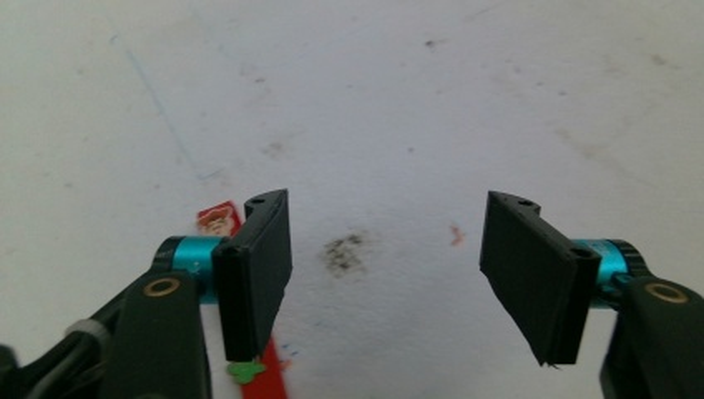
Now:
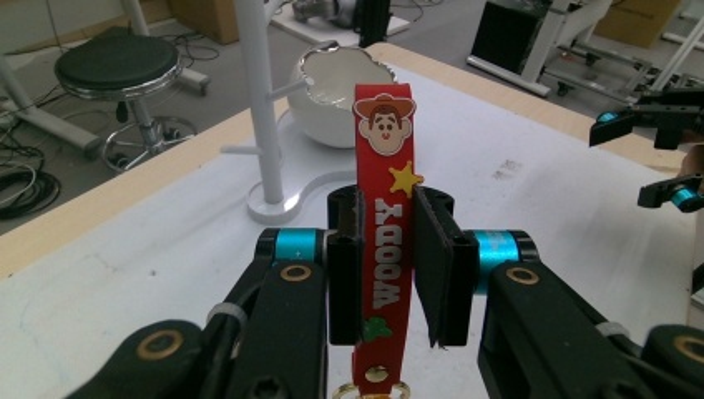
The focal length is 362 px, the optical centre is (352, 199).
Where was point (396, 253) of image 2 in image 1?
moved
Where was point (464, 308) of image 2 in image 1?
on the gripper
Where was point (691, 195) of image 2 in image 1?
out of view
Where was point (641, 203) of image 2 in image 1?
out of view
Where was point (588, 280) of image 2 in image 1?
out of view
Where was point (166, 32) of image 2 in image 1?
out of view
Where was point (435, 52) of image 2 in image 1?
out of view
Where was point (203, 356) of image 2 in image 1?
on the gripper
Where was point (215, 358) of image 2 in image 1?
on the gripper
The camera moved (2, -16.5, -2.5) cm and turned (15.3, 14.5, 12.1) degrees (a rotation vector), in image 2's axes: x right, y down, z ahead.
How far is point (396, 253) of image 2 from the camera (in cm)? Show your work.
Match in image 1: it moved, so can't triangulate
Estimated depth ≈ 9.8 cm
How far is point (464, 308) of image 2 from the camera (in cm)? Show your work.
Match in image 1: it moves with the camera, so can't triangulate
Estimated depth ≈ 7.7 cm
